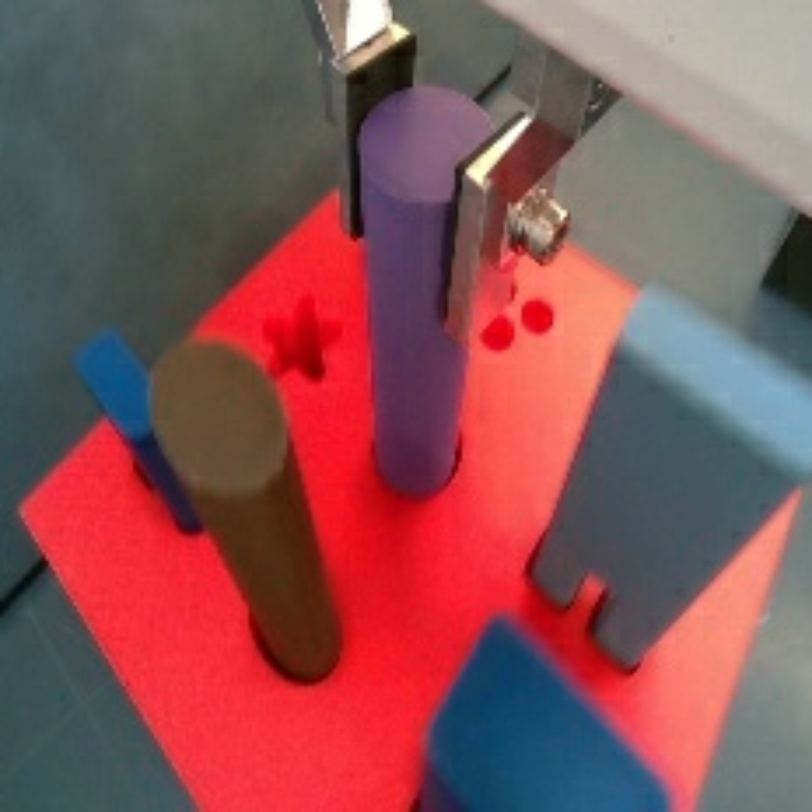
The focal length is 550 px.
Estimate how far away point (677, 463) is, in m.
0.12
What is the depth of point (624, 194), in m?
0.36
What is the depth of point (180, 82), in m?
0.29
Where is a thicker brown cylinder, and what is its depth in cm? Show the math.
Position in the image: (257, 495)
Opposite edges: (207, 532), (301, 485)
Size in pixels = sqrt((301 - 207)^2 + (532 - 485)^2) = 105 px
True size ≈ 2.1 cm
Distance = focal length * true size / size in pixels = 550 * 2.1 / 105 = 11.0 cm
